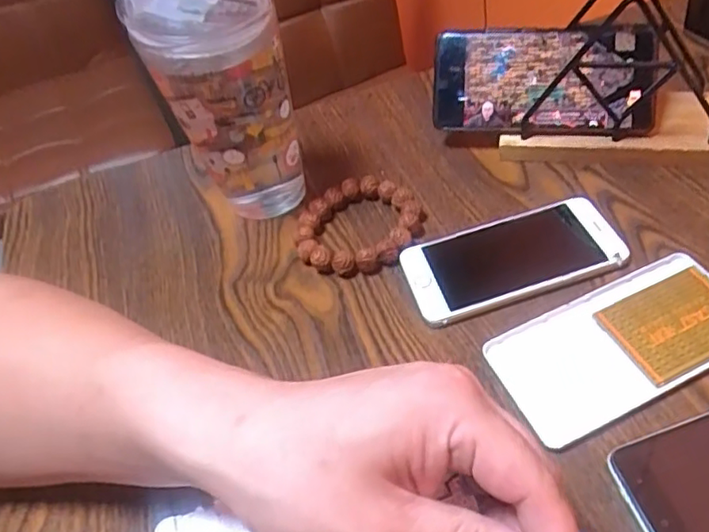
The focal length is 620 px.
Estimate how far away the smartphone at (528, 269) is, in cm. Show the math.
Edge pixels: (410, 290), (611, 225)
Physical size parallel to the image plane ≈ 13.5 cm
Size in pixels = √((611 - 410)² + (290 - 225)²) = 211 px
Depth = focal length · physical size / size in pixels = 620 · 13.5 / 211 = 39.7 cm
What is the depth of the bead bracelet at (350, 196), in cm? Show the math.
Edge pixels: (297, 228), (424, 228)
Physical size parallel to the image plane ≈ 8.7 cm
Size in pixels = 424 - 297 = 127 px
Depth = focal length · physical size / size in pixels = 620 · 8.7 / 127 = 42.5 cm
